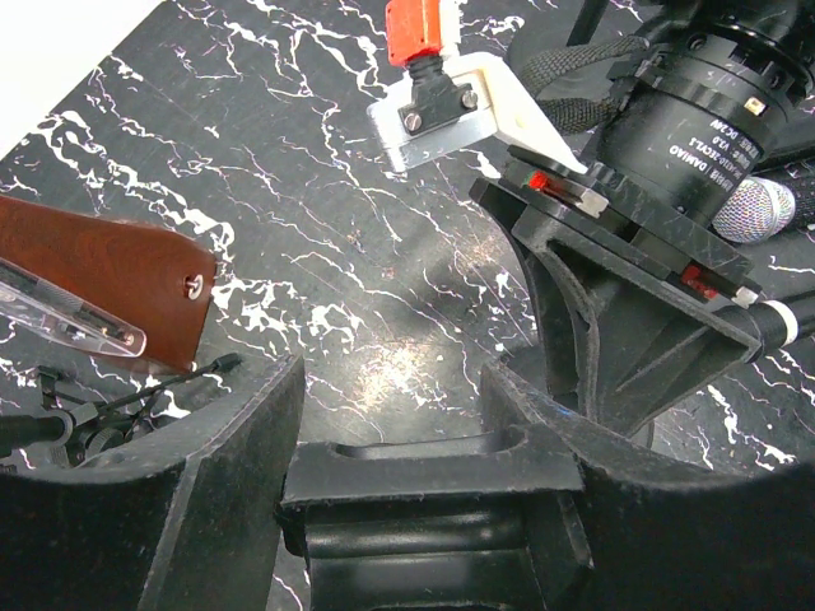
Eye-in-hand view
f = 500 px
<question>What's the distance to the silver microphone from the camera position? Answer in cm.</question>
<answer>37.2 cm.</answer>
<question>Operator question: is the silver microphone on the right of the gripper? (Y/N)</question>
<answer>Y.</answer>
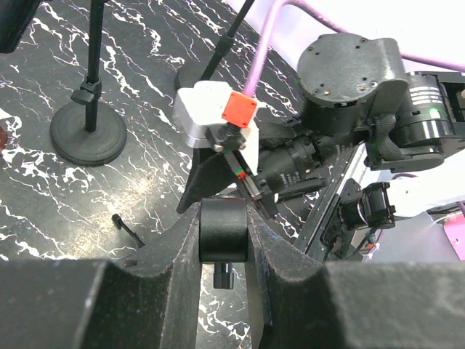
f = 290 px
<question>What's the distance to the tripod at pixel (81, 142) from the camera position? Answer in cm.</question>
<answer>44.2 cm.</answer>
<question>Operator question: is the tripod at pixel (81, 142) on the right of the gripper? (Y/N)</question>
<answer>N.</answer>
